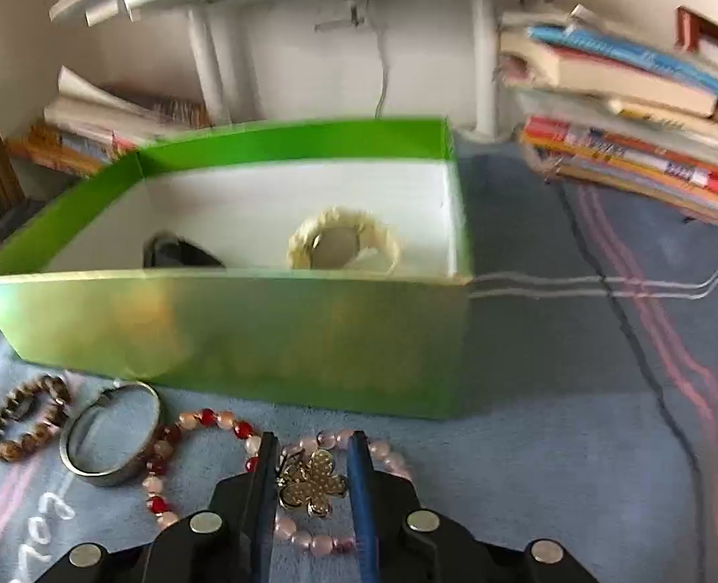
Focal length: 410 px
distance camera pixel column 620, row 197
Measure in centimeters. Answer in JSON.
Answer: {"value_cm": 31.5}
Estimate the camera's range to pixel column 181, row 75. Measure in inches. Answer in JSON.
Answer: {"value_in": 20.3}
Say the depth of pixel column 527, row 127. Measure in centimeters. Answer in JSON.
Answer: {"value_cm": 35.2}
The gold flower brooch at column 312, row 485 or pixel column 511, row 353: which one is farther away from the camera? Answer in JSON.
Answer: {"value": "pixel column 511, row 353"}
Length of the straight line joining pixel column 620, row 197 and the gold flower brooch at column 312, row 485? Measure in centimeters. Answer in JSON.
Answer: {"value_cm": 35.3}
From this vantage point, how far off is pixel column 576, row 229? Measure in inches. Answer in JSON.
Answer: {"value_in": 11.2}
